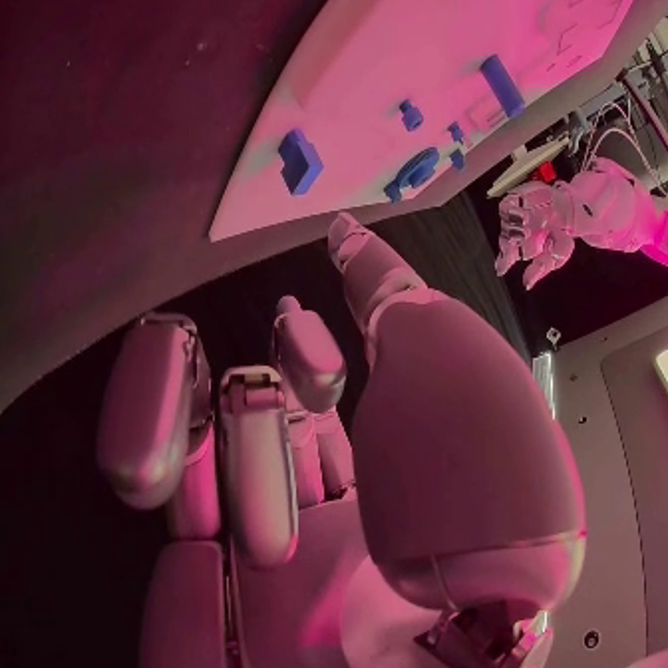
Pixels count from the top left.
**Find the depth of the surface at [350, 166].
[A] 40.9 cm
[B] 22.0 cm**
B

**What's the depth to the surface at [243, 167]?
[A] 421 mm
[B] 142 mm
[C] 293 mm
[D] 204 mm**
B

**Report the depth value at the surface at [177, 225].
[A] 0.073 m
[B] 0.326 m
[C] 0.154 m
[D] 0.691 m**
C

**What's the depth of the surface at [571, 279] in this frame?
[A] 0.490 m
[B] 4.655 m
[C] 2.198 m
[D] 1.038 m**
C

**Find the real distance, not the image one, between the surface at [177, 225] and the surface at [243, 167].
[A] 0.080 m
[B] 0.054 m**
B

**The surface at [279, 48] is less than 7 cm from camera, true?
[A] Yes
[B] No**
B

